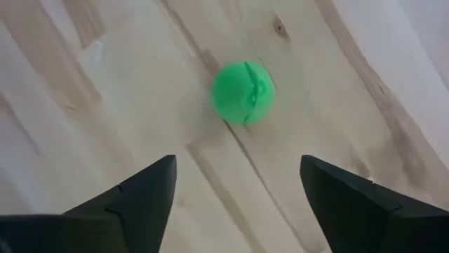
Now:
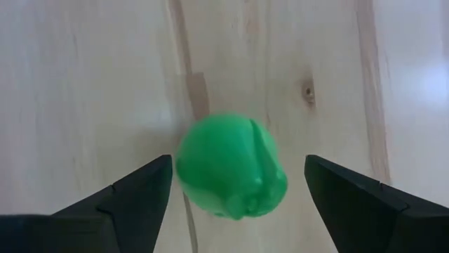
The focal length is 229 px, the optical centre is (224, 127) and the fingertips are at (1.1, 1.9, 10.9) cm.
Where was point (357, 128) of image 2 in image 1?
[327, 38]
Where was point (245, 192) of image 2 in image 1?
[247, 94]
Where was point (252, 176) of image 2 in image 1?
[249, 85]
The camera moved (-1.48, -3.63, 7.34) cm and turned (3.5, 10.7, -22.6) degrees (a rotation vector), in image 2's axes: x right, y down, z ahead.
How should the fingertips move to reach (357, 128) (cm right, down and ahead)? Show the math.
Same point in image 1: (327, 38)
Lens distortion: small
With the camera's turn undone = (327, 38) rotated by (-3.5, -10.7, 22.6) degrees = (300, 93)
Parallax in x = 300 - 357 = -57 px
Pixels from centre = 300 - 224 = 76 px
Depth = (focal length * move right - pixels from centre * move ahead) / parallax = (229 * (-1.48) - 76 * 7.34) / (-57) = (-338.92 - 557.84) / (-57) = -896.76 / (-57) = 15.7 cm
Right of the camera ≈ 9.3 cm
Down from the camera ≈ 0.1 cm
Offset = (right, down, depth) - fingertips = (9.3, 0.1, 15.7) - (1.1, 1.9, 10.9) = (8.2, -1.8, 4.8) cm
If I closed now, would that point be between the fingertips? no
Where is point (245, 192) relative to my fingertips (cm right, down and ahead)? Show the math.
Same point in image 1: (247, 94)
Lens distortion: small
With the camera's turn undone = (247, 94) rotated by (-3.5, -10.7, 22.6) degrees = (213, 111)
Parallax in y = 111 - 192 = -81 px
Pixels from centre = 111 - 127 = -16 px
Depth = (focal length * move down - pixels from centre * move ahead) / parallax = (229 * (-3.63) - (-16) * 7.34) / (-81) = (-831.27 - (-117.44)) / (-81) = -713.83 / (-81) = 8.8 cm
Right of the camera = (x - centre x) * depth / focal length = (245 - 224) * 8.8 / 229 = 0.8 cm
Down from the camera = (y - centre y) * depth / focal length = (192 - 127) * 8.8 / 229 = 2.5 cm
Offset = (right, down, depth) - fingertips = (0.8, 2.5, 8.8) - (1.1, 1.9, 10.9) = (-0.3, 0.6, -2.1) cm
If I closed now, would that point be between the fingertips? yes
